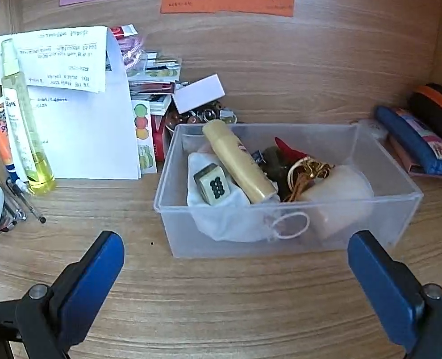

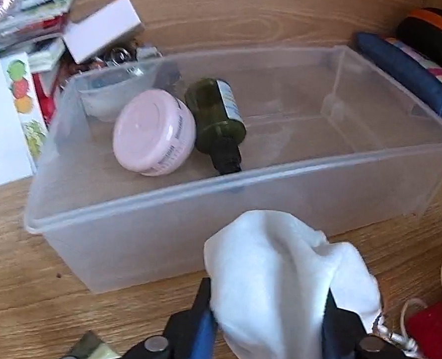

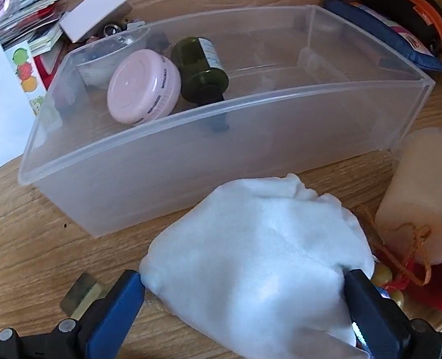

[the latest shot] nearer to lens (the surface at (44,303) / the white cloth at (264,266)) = white cloth at (264,266)
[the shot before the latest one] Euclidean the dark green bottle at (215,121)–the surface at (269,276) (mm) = 145
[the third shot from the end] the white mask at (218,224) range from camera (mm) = 234
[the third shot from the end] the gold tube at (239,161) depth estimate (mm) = 274
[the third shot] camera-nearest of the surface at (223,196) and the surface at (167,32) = surface at (223,196)
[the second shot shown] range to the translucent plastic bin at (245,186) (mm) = 132
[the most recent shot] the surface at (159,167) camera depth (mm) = 122
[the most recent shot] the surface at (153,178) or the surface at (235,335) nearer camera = surface at (235,335)
